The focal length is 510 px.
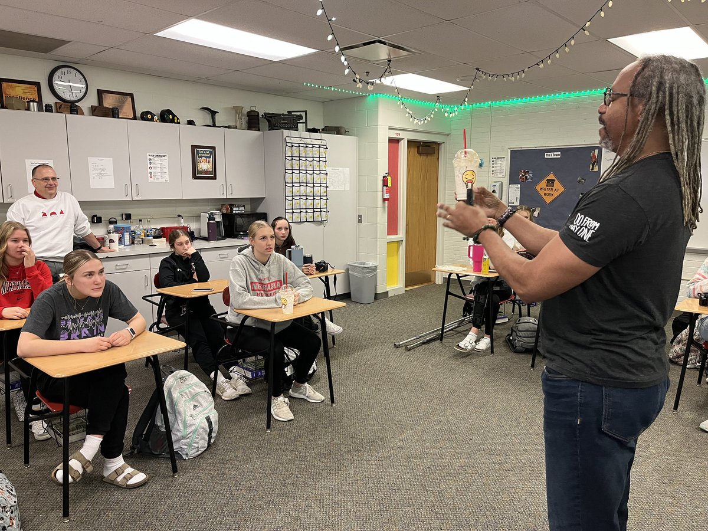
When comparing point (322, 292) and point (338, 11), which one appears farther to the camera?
point (322, 292)

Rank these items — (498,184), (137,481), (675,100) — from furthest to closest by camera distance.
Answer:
(498,184)
(137,481)
(675,100)

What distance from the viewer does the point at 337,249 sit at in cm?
666

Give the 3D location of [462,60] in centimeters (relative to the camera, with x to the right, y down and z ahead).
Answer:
(101, -191, 473)

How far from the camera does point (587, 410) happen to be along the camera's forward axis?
4.09 feet

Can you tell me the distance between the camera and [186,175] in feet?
18.1

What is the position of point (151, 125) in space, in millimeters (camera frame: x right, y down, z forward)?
(-2074, -1432, 5207)

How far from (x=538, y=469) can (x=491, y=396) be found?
39.8 inches

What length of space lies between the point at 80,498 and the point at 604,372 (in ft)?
7.95

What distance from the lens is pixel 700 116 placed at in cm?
119

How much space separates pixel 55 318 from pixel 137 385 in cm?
154

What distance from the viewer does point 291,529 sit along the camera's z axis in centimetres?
223

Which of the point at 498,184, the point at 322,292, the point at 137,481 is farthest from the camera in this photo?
the point at 498,184

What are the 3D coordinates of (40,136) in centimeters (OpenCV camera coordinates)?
(-276, -113, 446)

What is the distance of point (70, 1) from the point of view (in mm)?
3184

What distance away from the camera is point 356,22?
360 cm

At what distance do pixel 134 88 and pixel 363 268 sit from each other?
10.9ft

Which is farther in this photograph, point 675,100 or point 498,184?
point 498,184

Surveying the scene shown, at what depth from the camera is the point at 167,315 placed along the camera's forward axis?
4039 millimetres

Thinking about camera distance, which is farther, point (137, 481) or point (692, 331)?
point (692, 331)

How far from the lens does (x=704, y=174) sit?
18.4 feet

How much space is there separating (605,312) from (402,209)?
6.09 metres

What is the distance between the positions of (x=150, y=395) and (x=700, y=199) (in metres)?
3.52
